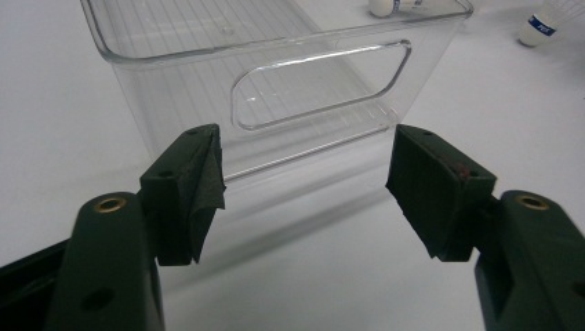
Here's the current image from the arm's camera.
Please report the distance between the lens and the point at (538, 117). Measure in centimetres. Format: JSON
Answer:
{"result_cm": 23}
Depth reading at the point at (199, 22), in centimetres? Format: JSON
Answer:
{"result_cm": 24}
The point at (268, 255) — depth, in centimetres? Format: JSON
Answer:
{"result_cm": 13}
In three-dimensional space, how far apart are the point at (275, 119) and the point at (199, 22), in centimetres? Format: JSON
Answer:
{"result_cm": 12}
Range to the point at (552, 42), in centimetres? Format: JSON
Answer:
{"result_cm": 31}
